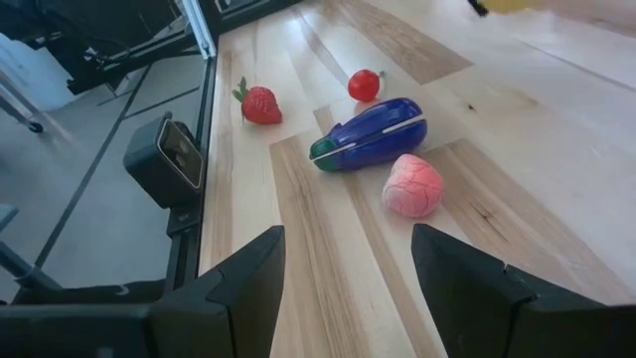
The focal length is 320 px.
The sideways and vertical offset from the gripper's axis to the strawberry is 6.1 cm to the left and 1.9 cm up.
The fingertips would come level with the strawberry after a forward move of 18.1 cm.
